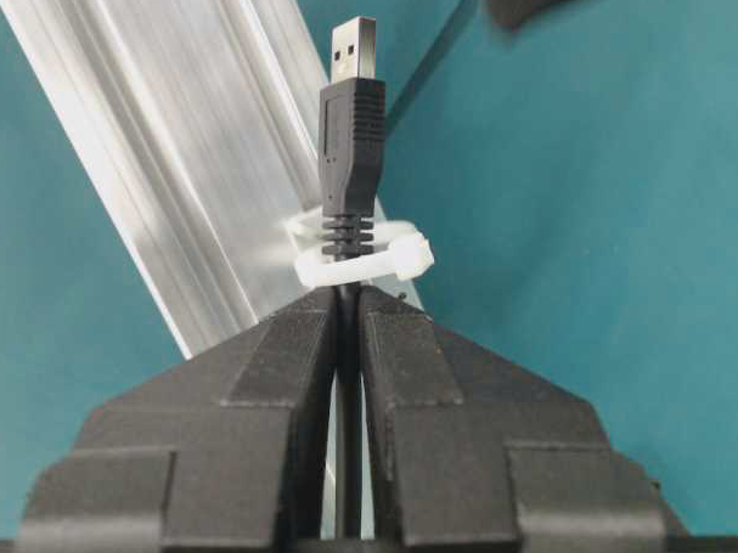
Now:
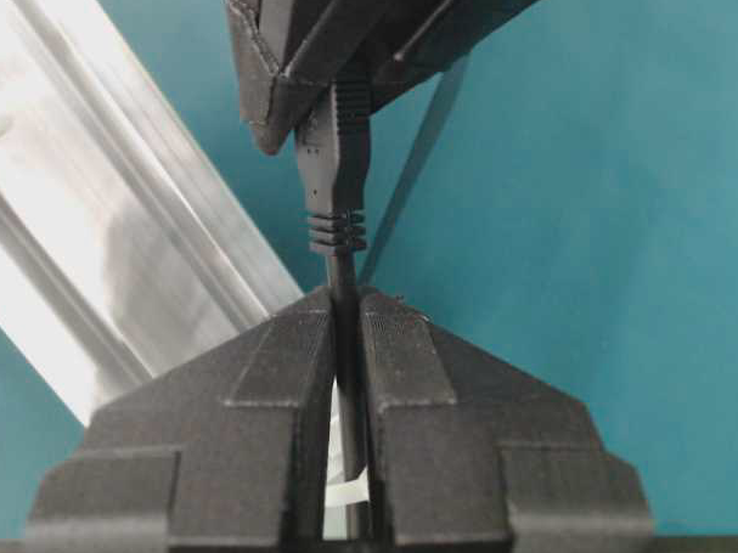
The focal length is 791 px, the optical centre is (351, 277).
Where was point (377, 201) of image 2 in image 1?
[416, 48]
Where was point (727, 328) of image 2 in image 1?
[735, 263]
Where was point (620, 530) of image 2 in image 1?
on the gripper
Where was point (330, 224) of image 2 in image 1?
moved
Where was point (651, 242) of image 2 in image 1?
[677, 157]
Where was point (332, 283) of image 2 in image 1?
moved
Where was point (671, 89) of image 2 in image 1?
[727, 5]
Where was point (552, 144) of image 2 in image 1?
[600, 32]
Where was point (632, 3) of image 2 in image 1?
out of view
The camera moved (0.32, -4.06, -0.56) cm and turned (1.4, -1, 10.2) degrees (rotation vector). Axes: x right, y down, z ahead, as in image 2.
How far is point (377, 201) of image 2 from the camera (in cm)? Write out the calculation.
Same point in image 1: (416, 48)
Lens distortion: small
Corrected for the turn = (416, 48) rotated by (-1.4, 1, -10.2) degrees = (390, 59)
Shift in y = 59 - 201 = -142 px
Pixels from centre = 59 - 277 = -218 px
Depth = (focal length × move down - pixels from centre × move ahead) / shift = (791 × (-4.06) - (-218) × (-0.56)) / (-142) = (-3211.46 - 122.08) / (-142) = -3333.54 / (-142) = 23.5 cm
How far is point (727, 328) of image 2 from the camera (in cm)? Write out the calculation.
Same point in image 1: (735, 263)
Lens distortion: small
Corrected for the turn = (735, 263) rotated by (-1.4, 1, -10.2) degrees = (745, 213)
Shift in y = 213 - 328 = -115 px
Pixels from centre = 213 - 277 = -64 px
Depth = (focal length × move down - pixels from centre × move ahead) / shift = (791 × (-4.06) - (-64) × (-0.56)) / (-115) = (-3211.46 - 35.84) / (-115) = -3247.3 / (-115) = 28.2 cm
